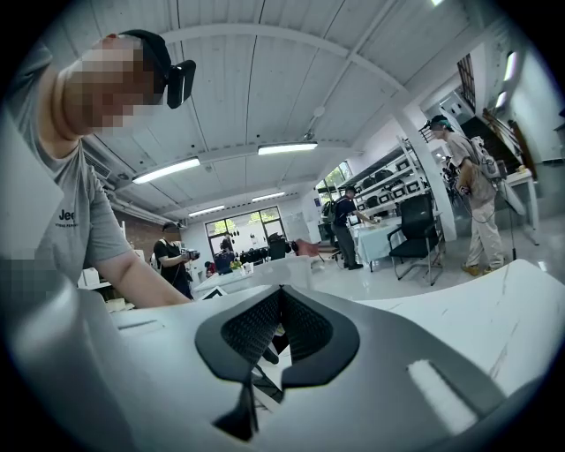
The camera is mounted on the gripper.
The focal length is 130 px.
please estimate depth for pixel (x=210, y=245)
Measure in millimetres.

4528 millimetres

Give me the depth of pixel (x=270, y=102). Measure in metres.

1.575 metres

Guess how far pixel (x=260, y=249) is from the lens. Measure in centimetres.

331.9 centimetres

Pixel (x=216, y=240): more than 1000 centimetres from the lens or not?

no

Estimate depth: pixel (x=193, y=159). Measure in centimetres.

172.7 centimetres

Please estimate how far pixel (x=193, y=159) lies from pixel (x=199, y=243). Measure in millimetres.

3705 millimetres

